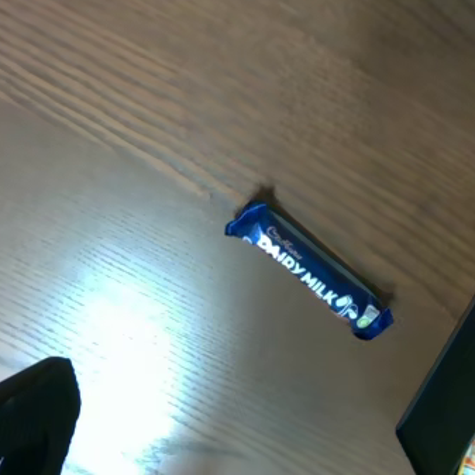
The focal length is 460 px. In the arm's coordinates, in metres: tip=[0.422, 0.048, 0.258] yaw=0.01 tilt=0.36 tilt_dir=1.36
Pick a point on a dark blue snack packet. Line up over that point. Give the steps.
Dark blue snack packet: at (260, 226)
Going straight down, the gripper lands at: (254, 235)
Gap right in the picture ≈ 0.004 m
Gap up in the picture ≈ 0.007 m
Picture right, in the arm's axes = (cos(yaw), sin(yaw)) = (cos(0.01), sin(0.01)) = (1.000, 0.010)
Picture up, in the arm's axes = (-sin(yaw), cos(yaw)) = (-0.010, 1.000)
Move = gap right · picture right + gap up · picture up = 0.004 · (1.000, 0.010) + 0.007 · (-0.010, 1.000) = (0.004, 0.007) m
Goal = tip + move = (0.422, 0.048) + (0.004, 0.007) = (0.426, 0.055) m
Distance to move = √(0.004² + 0.007²) = 0.008 m
Lined up already (within 0.02 m)? 0.008 < 0.02, so yes
